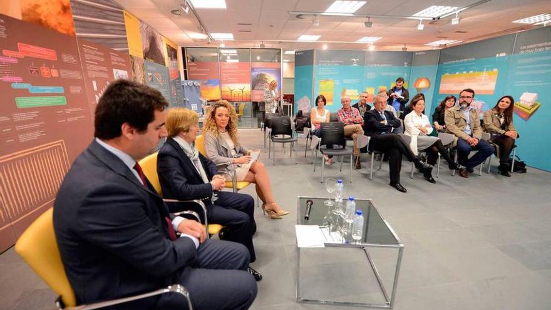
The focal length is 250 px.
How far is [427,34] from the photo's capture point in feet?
24.2

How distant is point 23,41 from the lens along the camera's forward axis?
7.54 ft

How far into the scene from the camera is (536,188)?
359cm

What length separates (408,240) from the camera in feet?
7.66

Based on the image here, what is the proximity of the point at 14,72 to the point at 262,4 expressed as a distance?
4.06 m

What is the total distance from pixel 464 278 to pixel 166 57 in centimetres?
814

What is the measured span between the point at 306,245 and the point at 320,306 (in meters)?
0.48

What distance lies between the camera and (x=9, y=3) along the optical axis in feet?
7.10

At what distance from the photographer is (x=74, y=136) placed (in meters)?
3.00

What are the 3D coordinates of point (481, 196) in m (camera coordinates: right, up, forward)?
(2.75, -0.56, 3.30)

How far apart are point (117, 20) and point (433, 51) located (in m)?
7.45

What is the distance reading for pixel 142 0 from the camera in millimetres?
4547

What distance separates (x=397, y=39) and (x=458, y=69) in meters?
2.66

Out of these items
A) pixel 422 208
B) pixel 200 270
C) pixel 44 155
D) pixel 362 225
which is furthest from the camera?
pixel 422 208

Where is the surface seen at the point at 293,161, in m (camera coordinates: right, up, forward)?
(0.35, -0.14, 4.85)

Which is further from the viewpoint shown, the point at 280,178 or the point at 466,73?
the point at 466,73

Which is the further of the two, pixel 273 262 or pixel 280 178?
pixel 280 178

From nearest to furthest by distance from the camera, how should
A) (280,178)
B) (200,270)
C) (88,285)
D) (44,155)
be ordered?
(88,285)
(200,270)
(44,155)
(280,178)

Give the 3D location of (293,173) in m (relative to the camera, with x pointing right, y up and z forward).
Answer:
(0.31, -0.32, 4.16)

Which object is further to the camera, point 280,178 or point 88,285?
point 280,178

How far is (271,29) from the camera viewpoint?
267 inches

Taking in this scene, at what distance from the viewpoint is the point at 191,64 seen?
340 inches

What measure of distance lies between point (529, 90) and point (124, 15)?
7.73m
